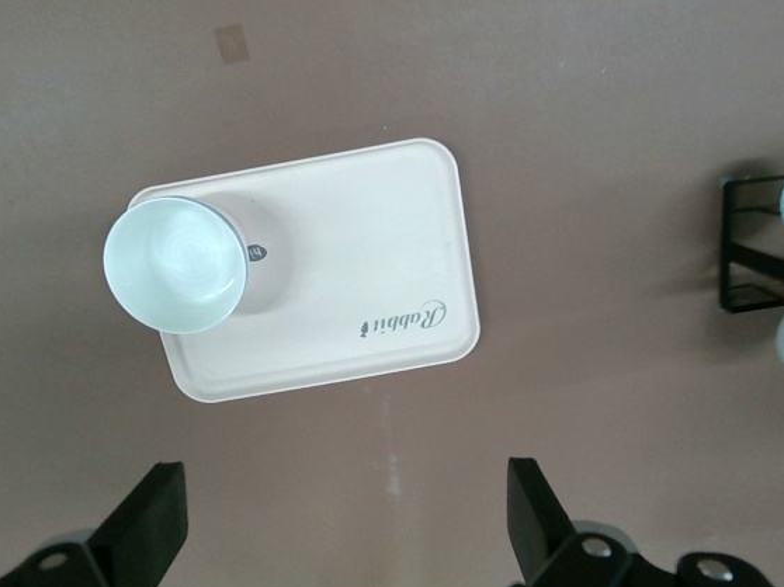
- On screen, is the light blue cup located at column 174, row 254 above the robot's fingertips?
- Yes.
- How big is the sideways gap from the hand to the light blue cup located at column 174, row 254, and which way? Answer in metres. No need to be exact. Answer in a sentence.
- The arm's lateral step to align the jaws with the light blue cup located at column 174, row 254 is 0.18 metres to the left.
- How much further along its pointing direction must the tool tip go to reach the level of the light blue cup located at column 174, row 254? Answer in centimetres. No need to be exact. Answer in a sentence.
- The remaining forward travel before the fingers are even with the light blue cup located at column 174, row 254 is 34 centimetres.
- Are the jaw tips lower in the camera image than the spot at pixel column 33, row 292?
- Yes.
